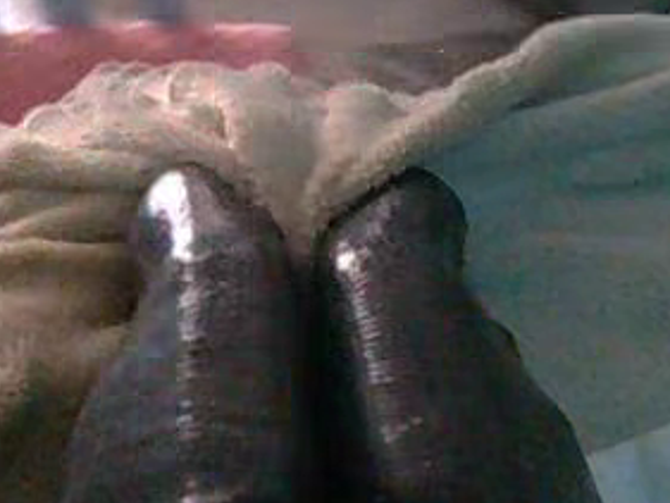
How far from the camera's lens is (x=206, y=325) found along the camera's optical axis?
0.068 metres

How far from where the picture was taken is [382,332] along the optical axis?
0.231ft

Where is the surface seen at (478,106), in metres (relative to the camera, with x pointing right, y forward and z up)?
(0.015, 0.106, 0.016)

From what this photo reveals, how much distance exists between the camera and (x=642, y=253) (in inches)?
4.64

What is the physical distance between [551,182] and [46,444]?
0.211 feet

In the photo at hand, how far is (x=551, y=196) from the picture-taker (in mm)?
116

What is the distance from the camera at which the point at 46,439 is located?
84mm

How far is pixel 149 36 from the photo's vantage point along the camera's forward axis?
876 millimetres

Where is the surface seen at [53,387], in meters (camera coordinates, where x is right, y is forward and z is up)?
(-0.025, 0.087, -0.012)

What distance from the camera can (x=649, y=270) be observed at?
11.7cm

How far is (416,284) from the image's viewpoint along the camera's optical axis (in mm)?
75

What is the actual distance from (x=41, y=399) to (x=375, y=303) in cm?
3.3

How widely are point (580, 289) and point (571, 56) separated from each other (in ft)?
0.090

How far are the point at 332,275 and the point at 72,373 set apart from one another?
2.8cm

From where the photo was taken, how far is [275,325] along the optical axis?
0.231ft

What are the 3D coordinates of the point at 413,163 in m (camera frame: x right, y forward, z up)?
(0.008, 0.098, 0.009)
